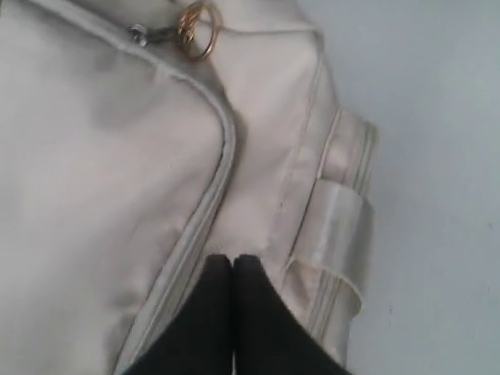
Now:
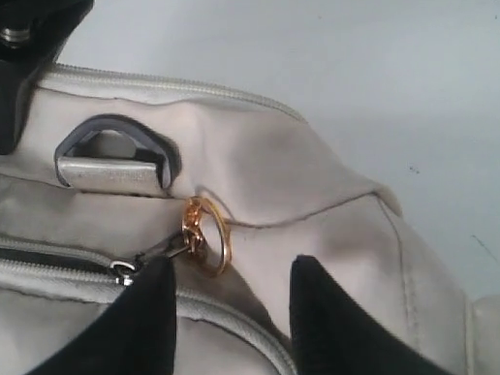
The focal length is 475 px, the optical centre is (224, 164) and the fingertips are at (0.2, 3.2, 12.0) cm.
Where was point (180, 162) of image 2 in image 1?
out of view
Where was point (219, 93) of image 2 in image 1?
out of view
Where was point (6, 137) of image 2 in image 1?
out of view
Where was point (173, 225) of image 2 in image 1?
[172, 21]
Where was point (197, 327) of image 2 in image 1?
[179, 84]
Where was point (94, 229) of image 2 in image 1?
[118, 1]
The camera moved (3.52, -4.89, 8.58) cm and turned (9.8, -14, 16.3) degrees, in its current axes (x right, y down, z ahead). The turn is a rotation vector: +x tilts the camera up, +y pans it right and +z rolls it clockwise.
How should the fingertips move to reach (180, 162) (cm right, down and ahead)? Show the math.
Same point in image 1: out of view, so can't triangulate
Depth by eye ~ 17.6 cm
Right of the camera = (x - centre x) * depth / focal length = (180 - 224) * 17.6 / 475 = -1.6 cm
Down from the camera = (y - centre y) * depth / focal length = (162 - 164) * 17.6 / 475 = -0.1 cm
From the fingertips = (right, down, depth) - fingertips = (-1.6, -0.1, 17.6) - (0.2, 3.2, 12.0) = (-1.8, -3.3, 5.6) cm
Would closing now pinch that exact spot? no
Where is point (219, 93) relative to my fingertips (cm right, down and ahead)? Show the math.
Same point in image 1: out of view, so can't triangulate
Depth by eye ~ 16.8 cm
Right of the camera = (x - centre x) * depth / focal length = (219 - 224) * 16.8 / 475 = -0.2 cm
Down from the camera = (y - centre y) * depth / focal length = (93 - 164) * 16.8 / 475 = -2.5 cm
From the fingertips = (right, down, depth) - fingertips = (-0.2, -2.5, 16.8) - (0.2, 3.2, 12.0) = (-0.4, -5.7, 4.8) cm
Would closing now pinch that exact spot? no
